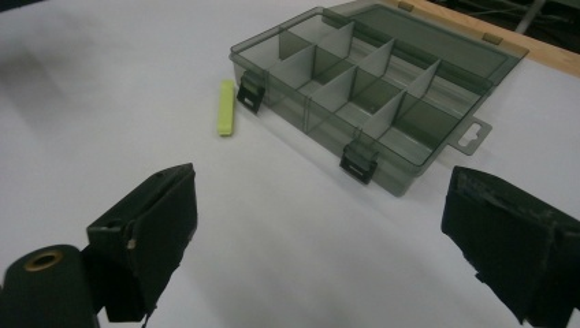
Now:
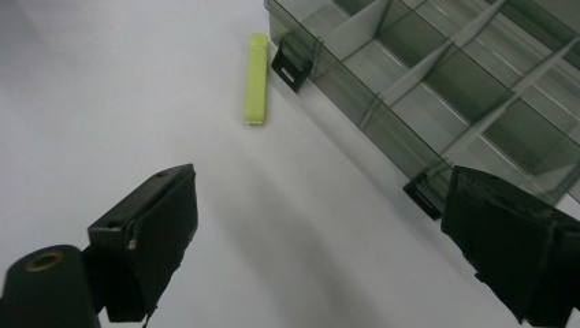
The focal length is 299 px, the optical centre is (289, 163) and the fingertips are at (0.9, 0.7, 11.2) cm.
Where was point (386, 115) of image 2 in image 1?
[316, 109]
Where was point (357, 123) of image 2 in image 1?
[301, 128]
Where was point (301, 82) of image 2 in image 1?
[258, 104]
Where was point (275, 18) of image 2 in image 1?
[237, 65]
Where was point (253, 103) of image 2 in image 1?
[223, 120]
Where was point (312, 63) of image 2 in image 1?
[264, 89]
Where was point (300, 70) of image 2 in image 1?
[256, 94]
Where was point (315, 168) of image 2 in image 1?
[272, 161]
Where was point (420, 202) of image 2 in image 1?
[354, 173]
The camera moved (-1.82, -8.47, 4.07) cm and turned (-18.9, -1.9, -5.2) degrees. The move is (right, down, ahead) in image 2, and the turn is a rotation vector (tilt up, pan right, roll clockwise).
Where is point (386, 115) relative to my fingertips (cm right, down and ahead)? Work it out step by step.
Match in image 1: (316, 109)
Lens distortion: small
With the camera's turn undone = (316, 109) rotated by (18.9, 1.9, 5.2) degrees = (340, 0)
Parallax in y = 0 - 115 = -115 px
Pixels from centre = 0 - 163 = -163 px
Depth = (focal length * move down - pixels from centre * move ahead) / parallax = (299 * (-8.47) - (-163) * 4.07) / (-115) = (-2532.53 - (-663.41)) / (-115) = -1869.12 / (-115) = 16.3 cm
Right of the camera = (x - centre x) * depth / focal length = (386 - 289) * 16.3 / 299 = 5.3 cm
Down from the camera = (y - centre y) * depth / focal length = (115 - 163) * 16.3 / 299 = -2.6 cm
Offset = (right, down, depth) - fingertips = (5.3, -2.6, 16.3) - (0.9, 0.7, 11.2) = (4.4, -3.3, 5.1) cm
Would closing now pinch that exact spot? no
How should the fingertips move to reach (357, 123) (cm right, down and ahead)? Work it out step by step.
Match in image 1: (301, 128)
Lens distortion: small
With the camera's turn undone = (301, 128) rotated by (18.9, 1.9, 5.2) degrees = (321, 22)
Parallax in y = 22 - 123 = -101 px
Pixels from centre = 22 - 163 = -141 px
Depth = (focal length * move down - pixels from centre * move ahead) / parallax = (299 * (-8.47) - (-141) * 4.07) / (-101) = (-2532.53 - (-573.87)) / (-101) = -1958.66 / (-101) = 19.4 cm
Right of the camera = (x - centre x) * depth / focal length = (357 - 289) * 19.4 / 299 = 4.4 cm
Down from the camera = (y - centre y) * depth / focal length = (123 - 163) * 19.4 / 299 = -2.6 cm
Offset = (right, down, depth) - fingertips = (4.4, -2.6, 19.4) - (0.9, 0.7, 11.2) = (3.5, -3.3, 8.2) cm
Would closing now pinch that exact spot? no
